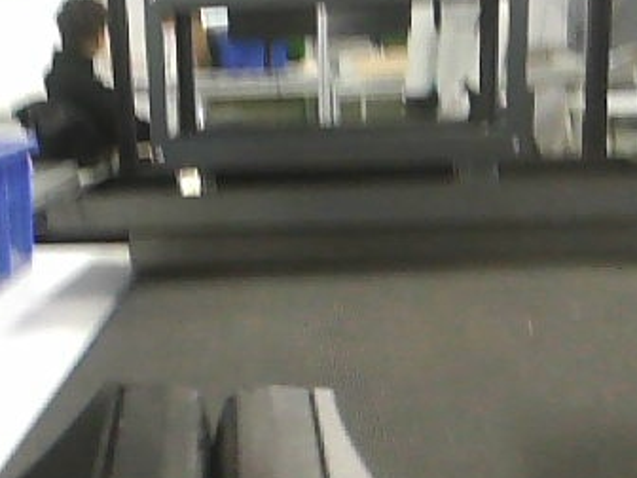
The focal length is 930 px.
closest between the spot at [137, 312] and the spot at [359, 393]: The spot at [359, 393].
the spot at [372, 376] depth value: 69.9cm.
the spot at [518, 475] z-depth: 54.1cm.
distance between the spot at [505, 200] and the spot at [359, 393]: 41.1cm.
